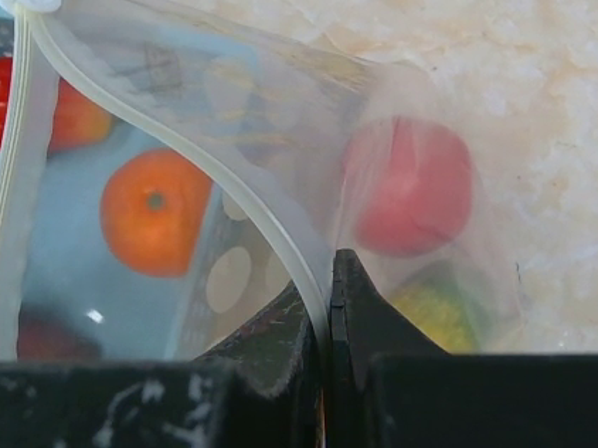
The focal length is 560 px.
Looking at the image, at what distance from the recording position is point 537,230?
0.344 meters

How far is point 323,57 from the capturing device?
1.293 ft

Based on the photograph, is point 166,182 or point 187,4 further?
point 187,4

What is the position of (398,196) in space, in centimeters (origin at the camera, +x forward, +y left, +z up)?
(32.0, -5.8, 1.6)

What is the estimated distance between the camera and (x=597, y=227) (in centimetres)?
33.9

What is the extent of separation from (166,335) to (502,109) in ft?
0.864

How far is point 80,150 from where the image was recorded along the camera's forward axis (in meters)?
0.390

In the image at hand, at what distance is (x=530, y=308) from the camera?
1.090ft

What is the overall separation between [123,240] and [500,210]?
231 millimetres

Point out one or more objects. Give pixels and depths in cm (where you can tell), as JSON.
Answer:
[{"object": "clear crinkly zip-top bag", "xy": [248, 82]}, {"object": "red toy fruit", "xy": [411, 185], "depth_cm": 31.9}]

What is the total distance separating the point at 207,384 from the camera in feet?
0.114

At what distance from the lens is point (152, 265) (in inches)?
12.94

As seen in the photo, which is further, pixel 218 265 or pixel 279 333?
pixel 218 265

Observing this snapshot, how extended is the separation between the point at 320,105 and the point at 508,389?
0.359 m

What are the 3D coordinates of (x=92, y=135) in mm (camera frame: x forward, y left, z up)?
(386, 139, 61)

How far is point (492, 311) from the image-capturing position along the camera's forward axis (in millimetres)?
331

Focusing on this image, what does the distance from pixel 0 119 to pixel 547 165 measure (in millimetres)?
351

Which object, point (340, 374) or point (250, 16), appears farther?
point (250, 16)
